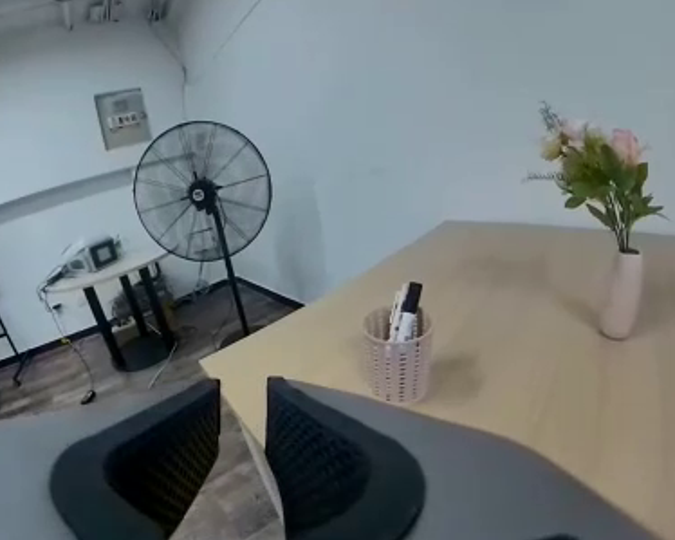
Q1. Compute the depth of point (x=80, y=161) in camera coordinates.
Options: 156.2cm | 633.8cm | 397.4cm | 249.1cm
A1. 156.2cm

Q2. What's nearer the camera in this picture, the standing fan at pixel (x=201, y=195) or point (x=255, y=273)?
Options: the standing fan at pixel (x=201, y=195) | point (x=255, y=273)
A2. the standing fan at pixel (x=201, y=195)

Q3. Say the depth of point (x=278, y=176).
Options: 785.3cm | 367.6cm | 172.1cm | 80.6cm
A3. 172.1cm

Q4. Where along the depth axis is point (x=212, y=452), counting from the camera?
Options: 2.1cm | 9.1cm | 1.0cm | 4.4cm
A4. 9.1cm

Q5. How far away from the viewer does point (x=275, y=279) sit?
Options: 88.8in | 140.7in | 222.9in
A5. 88.8in

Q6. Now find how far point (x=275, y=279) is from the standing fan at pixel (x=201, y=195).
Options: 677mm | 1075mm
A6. 1075mm

